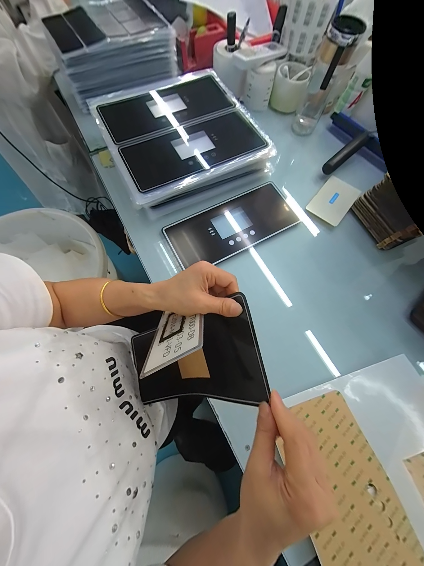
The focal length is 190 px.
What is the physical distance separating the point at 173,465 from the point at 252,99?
131.0cm

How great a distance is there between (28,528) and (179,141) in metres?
0.534

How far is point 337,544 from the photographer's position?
0.248 m

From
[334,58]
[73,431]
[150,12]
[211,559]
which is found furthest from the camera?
[150,12]

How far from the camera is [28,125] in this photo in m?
0.677

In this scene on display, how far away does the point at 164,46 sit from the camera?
0.472 metres

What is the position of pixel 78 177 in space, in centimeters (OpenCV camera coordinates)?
(-60.1, -47.2, 86.0)

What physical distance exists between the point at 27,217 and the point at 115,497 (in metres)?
0.877

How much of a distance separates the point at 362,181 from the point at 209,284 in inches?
22.16

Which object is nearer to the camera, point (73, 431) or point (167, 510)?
point (73, 431)

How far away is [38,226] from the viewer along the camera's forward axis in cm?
72.1

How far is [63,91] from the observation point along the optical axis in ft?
2.122

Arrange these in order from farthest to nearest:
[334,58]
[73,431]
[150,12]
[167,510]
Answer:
[167,510]
[150,12]
[334,58]
[73,431]

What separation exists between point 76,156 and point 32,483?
1021 mm

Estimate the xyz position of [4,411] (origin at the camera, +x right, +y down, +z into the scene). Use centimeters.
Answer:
(-14.9, 9.3, 13.8)

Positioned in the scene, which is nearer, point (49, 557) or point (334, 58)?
point (49, 557)

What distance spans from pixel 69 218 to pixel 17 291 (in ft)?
2.029

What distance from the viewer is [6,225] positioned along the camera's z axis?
670mm

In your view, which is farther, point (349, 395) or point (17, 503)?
point (349, 395)

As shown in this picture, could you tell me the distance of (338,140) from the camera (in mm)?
560

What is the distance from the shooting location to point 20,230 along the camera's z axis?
0.702 meters

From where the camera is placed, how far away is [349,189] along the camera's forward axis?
45.6 cm

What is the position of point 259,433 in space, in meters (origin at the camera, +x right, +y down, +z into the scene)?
(0.046, 0.146, 0.186)
